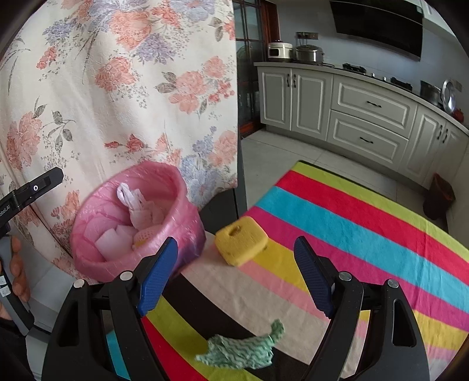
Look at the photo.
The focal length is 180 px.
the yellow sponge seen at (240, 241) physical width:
2.6 in
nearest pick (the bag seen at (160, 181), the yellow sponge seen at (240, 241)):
The yellow sponge
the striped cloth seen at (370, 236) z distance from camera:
9.6 in
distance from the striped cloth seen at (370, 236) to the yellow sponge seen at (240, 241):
8.9 in
